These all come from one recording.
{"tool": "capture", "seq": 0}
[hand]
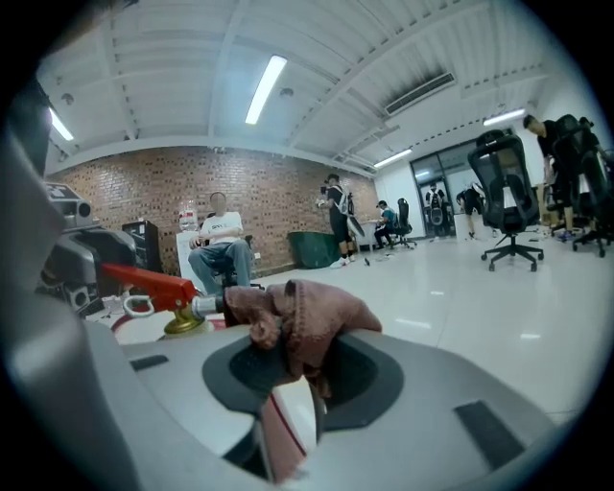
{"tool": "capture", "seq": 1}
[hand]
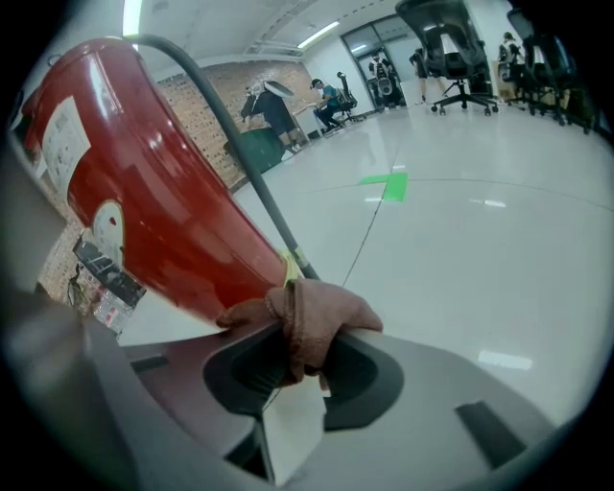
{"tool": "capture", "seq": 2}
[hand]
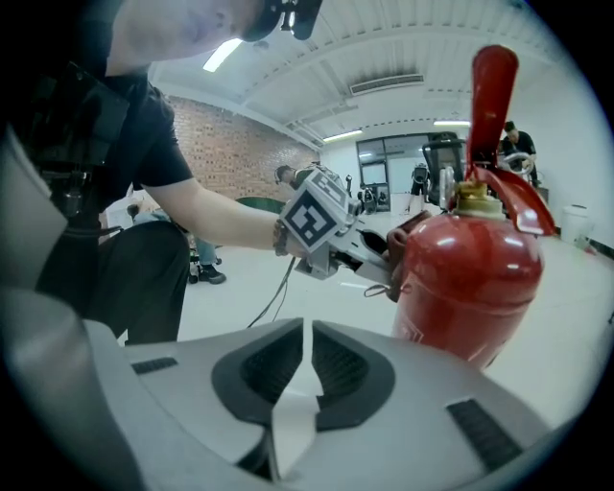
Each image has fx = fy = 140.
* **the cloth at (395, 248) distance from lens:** 17cm.
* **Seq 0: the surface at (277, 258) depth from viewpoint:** 262cm.
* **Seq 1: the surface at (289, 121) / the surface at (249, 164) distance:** 254cm.
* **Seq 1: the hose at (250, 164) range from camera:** 13cm.
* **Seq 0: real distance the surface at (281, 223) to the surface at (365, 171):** 372cm.
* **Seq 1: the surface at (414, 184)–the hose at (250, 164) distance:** 35cm.
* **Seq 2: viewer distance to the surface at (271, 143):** 292cm.
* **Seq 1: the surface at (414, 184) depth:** 28cm.
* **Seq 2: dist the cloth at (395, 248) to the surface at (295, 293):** 63cm.
